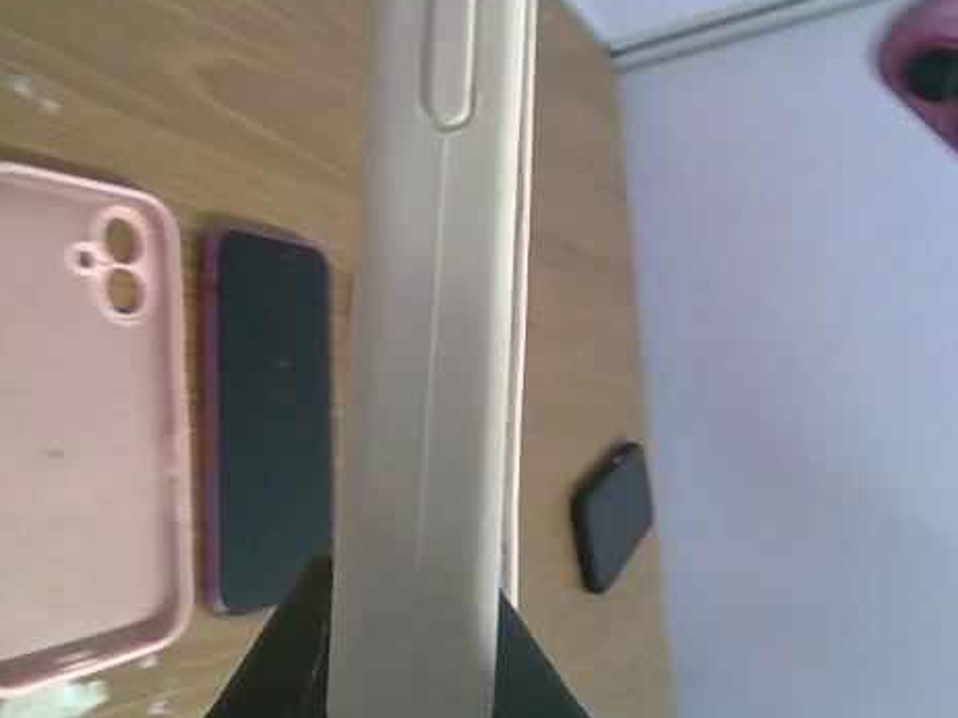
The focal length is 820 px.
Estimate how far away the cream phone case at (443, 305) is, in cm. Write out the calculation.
True size ≈ 1.1 cm
Edge pixels: (354, 303), (514, 308)
Apparent size = √((514 − 354)² + (308 − 303)²) = 160 px
Depth = focal length × true size ÷ apparent size = 820 × 1.1 ÷ 160 = 5.6 cm
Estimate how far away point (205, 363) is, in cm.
30.0
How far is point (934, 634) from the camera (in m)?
0.677
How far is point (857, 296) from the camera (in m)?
0.734
